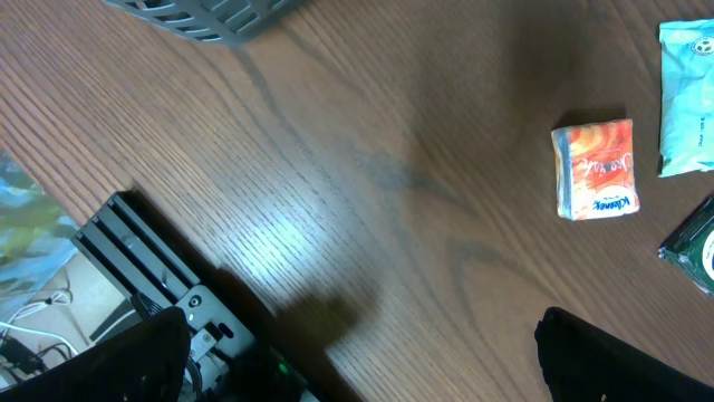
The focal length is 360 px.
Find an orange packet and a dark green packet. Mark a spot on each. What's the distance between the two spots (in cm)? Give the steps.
Orange packet: pixel (594, 145), depth ≈ 26.9 cm
Dark green packet: pixel (687, 246), depth ≈ 28.7 cm
Gap in the image plane ≈ 11.7 cm
Depth gap = 28.7 - 26.9 = 1.8 cm
Total distance = √(gap in the image plane² + depth gap²) = √(11.7² + 1.8²) = 11.8 cm
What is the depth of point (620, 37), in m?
0.294
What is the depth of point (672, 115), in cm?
28.5
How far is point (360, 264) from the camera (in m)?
0.318
